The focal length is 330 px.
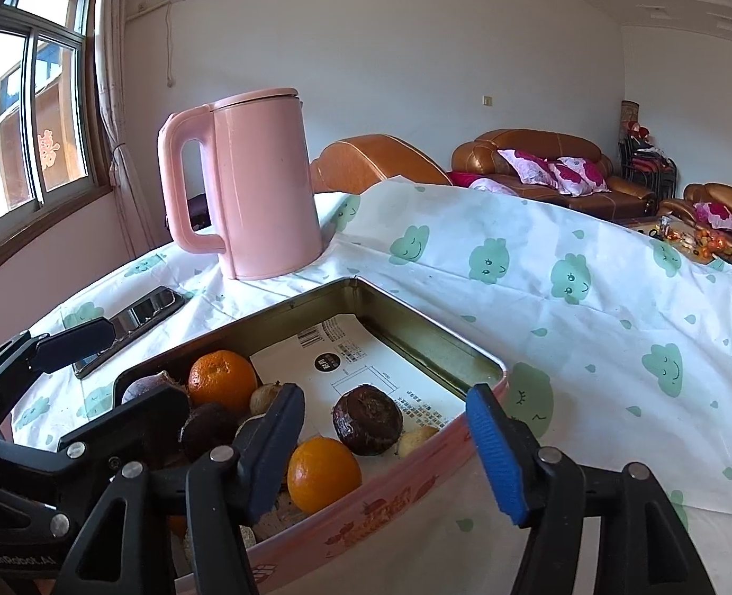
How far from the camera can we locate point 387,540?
0.12 m

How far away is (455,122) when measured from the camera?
7.757 feet

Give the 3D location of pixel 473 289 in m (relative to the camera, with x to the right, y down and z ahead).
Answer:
(0.105, -0.008, 0.307)

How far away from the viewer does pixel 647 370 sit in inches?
7.16

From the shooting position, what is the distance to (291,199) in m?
0.35

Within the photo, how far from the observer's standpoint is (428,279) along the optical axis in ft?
1.08

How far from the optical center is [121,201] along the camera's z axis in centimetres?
150.4

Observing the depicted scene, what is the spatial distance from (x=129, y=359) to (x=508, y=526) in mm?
329

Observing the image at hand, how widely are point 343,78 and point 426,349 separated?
7.845 ft

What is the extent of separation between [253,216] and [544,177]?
2.33 meters

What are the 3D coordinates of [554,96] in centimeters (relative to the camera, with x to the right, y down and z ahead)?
(190.2, -210.1, 244.7)

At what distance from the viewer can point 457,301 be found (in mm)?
294

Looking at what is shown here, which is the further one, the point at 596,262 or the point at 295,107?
the point at 295,107

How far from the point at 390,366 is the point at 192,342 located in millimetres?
138

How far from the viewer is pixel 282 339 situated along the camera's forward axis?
242mm

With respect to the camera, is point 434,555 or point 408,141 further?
point 408,141

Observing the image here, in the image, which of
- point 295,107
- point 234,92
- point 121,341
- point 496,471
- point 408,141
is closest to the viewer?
point 496,471

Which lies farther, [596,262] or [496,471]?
[596,262]

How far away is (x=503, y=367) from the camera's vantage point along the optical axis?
5.97 inches

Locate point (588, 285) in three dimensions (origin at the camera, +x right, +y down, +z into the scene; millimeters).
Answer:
(222, -13, 269)

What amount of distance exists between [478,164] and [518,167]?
31.4cm

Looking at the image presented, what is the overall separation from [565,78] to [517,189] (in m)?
2.04

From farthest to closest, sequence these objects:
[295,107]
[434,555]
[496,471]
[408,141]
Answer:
[408,141] → [295,107] → [434,555] → [496,471]
